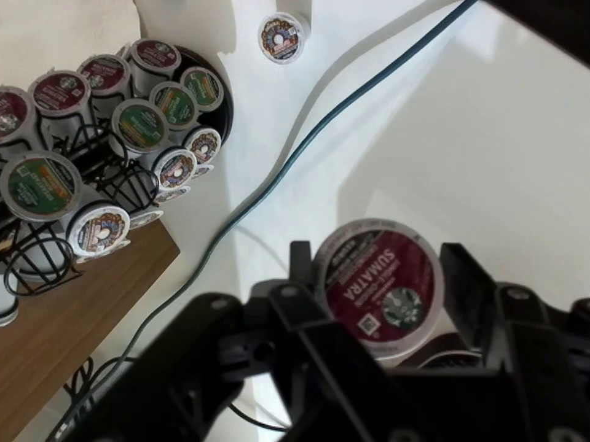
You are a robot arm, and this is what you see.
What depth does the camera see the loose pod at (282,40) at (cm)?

44.3

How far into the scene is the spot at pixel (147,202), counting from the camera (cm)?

42.0

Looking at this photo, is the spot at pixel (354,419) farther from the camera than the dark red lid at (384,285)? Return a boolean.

false

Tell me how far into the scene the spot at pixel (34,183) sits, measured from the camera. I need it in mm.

300

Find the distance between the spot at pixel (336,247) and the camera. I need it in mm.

150

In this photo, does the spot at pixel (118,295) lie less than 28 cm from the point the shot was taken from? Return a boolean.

false

